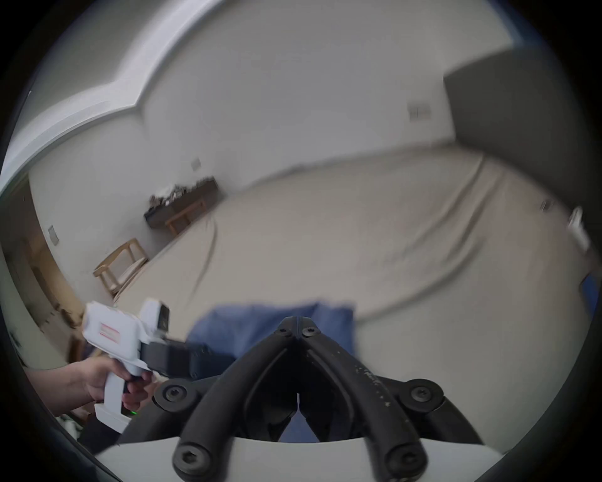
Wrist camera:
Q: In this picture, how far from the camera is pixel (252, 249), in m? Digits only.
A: 0.489
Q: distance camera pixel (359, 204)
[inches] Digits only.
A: 19.0
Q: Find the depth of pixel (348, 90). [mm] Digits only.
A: 911
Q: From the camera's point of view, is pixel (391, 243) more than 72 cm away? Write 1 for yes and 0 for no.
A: 0
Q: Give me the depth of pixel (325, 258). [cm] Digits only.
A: 34.9
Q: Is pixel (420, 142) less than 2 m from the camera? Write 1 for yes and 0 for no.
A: 1
